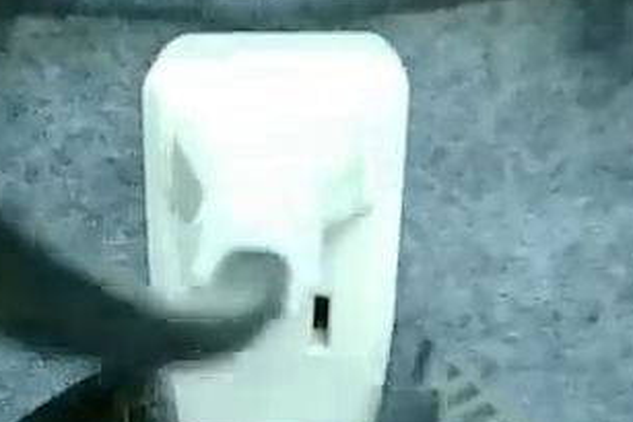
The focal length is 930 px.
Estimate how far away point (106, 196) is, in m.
0.129
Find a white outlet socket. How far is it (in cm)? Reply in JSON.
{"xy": [273, 200], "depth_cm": 9.2}
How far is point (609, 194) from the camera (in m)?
0.120
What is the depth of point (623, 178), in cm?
11.9
